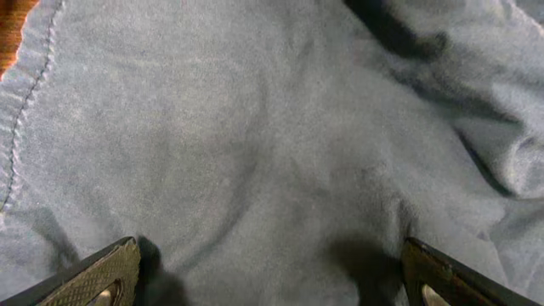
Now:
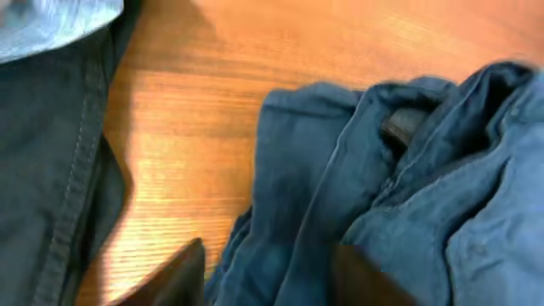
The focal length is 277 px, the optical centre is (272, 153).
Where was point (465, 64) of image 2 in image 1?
out of view
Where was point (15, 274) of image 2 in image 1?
out of view
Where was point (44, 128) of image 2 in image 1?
out of view
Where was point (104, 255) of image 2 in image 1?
out of view
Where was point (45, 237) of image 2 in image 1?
out of view
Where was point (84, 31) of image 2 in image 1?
out of view
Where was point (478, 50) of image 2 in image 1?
out of view
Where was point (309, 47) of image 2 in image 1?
out of view
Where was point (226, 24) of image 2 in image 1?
out of view
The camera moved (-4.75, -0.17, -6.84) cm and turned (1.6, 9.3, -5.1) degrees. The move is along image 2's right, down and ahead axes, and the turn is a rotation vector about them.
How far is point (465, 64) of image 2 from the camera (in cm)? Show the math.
In image 1: out of view, so can't triangulate
Depth by eye ≈ 31.1 cm
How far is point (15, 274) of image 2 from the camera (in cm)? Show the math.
In image 1: out of view, so can't triangulate
Depth by eye ≈ 11.8 cm
